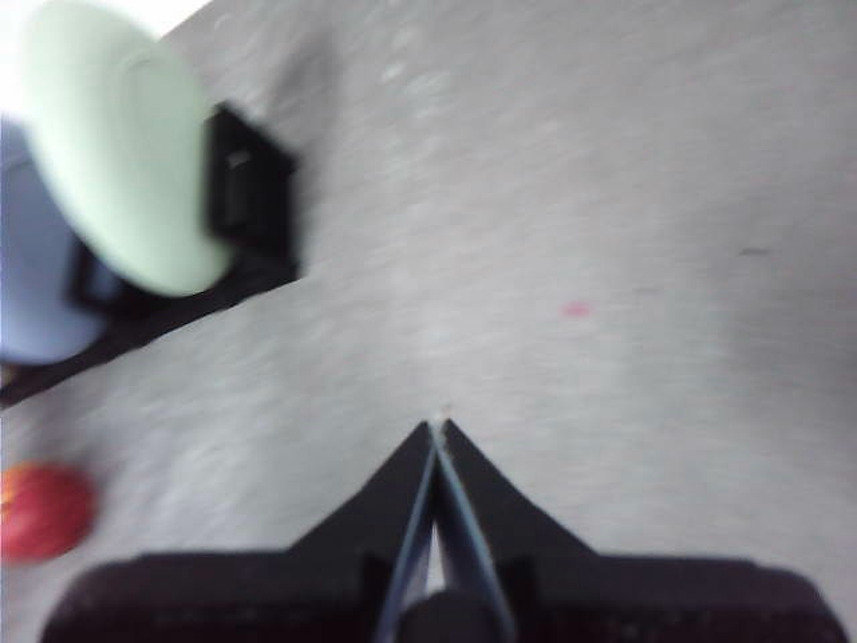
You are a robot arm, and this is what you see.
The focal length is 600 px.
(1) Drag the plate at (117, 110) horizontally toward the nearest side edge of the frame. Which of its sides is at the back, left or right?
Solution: right
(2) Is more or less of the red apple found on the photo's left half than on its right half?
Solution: more
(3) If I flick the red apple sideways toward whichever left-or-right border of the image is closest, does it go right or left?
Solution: left
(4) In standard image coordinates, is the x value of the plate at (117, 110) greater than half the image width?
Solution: no
